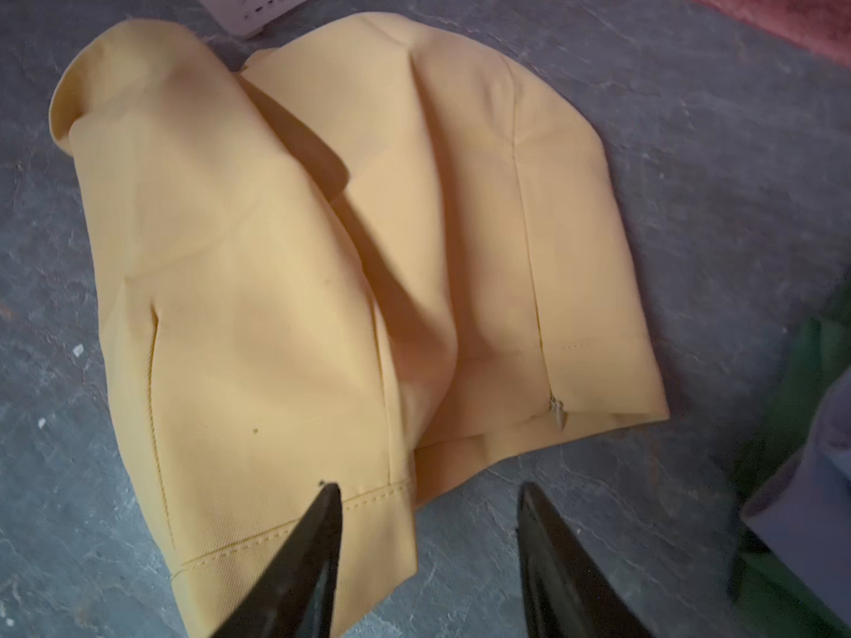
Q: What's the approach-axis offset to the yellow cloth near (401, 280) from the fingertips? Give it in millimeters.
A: 101 millimeters.
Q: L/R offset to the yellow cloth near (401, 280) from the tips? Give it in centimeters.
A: Left by 1.2 centimeters.
